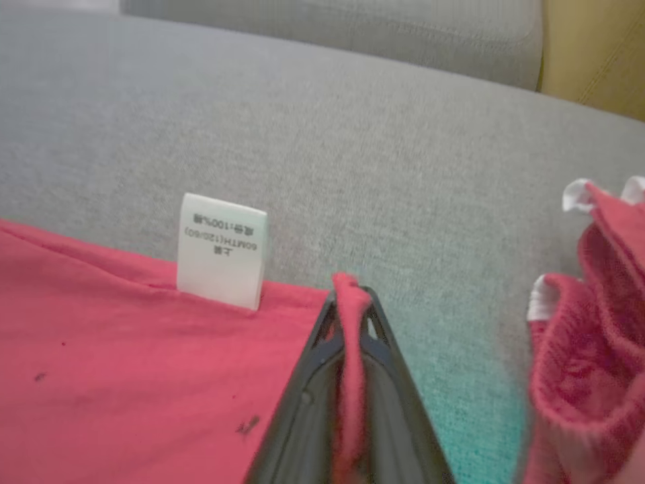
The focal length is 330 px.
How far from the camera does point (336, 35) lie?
39.7 cm

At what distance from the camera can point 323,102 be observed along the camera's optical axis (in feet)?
0.711

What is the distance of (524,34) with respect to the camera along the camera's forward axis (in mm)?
400

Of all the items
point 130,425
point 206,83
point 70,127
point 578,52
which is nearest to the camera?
point 130,425

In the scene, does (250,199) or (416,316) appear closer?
(416,316)

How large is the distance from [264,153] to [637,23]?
0.359 meters

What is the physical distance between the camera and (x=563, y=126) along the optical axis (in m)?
0.220

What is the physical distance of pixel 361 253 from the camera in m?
0.148

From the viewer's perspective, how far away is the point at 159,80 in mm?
225

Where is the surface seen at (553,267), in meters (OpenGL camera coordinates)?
(0.107, -0.012, -0.147)

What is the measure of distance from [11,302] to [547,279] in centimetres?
20.2

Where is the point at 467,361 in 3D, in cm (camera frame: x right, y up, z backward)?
(5.6, -4.6, -12.4)

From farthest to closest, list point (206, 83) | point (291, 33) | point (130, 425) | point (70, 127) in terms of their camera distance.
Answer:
point (291, 33) → point (206, 83) → point (70, 127) → point (130, 425)

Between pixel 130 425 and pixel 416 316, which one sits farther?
pixel 416 316

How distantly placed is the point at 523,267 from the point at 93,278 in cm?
17.9

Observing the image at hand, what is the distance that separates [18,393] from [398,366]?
0.399 feet

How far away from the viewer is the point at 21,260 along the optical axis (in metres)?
0.133

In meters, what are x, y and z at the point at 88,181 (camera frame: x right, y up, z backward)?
(-0.115, 0.030, -0.169)

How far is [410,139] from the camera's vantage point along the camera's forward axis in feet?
0.647

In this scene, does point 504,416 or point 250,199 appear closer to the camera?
point 504,416

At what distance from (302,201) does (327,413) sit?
0.115 m

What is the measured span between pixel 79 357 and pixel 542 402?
0.147m

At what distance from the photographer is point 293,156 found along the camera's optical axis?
0.183 m
